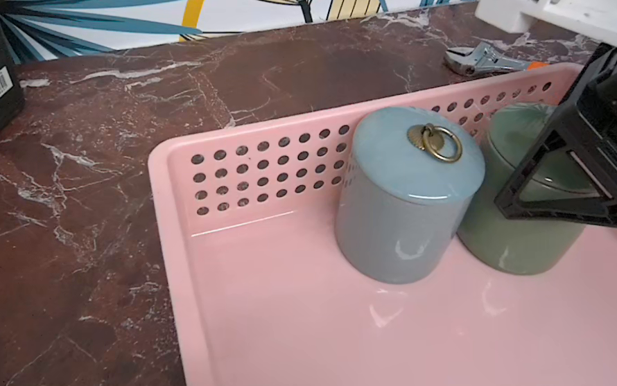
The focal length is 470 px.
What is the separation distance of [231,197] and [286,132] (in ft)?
0.198

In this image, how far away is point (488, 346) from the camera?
1.019 feet

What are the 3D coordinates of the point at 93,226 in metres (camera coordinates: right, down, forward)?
(-0.161, 0.023, 0.337)

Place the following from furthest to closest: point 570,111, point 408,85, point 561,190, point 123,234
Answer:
1. point 408,85
2. point 123,234
3. point 561,190
4. point 570,111

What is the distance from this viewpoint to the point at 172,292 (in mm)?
218

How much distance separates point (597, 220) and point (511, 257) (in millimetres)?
77

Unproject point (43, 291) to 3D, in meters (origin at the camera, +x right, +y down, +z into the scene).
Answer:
(-0.177, 0.061, 0.300)

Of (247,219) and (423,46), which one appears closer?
(247,219)

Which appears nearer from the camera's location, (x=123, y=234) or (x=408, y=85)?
(x=123, y=234)

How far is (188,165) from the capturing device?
29.3cm

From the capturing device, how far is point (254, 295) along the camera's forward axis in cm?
31.2

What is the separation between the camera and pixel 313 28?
1.790ft

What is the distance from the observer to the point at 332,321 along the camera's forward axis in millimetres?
308

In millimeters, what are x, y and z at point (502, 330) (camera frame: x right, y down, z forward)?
(122, 81, 318)

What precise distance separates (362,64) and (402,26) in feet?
0.332

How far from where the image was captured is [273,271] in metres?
0.325

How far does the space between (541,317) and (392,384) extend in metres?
0.114

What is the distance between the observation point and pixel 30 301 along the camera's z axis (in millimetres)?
295

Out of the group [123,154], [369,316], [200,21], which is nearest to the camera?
[369,316]

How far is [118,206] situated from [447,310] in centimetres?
24.7

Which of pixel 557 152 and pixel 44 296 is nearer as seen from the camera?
pixel 557 152

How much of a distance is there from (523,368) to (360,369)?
0.100 metres

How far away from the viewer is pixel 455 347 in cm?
30.7
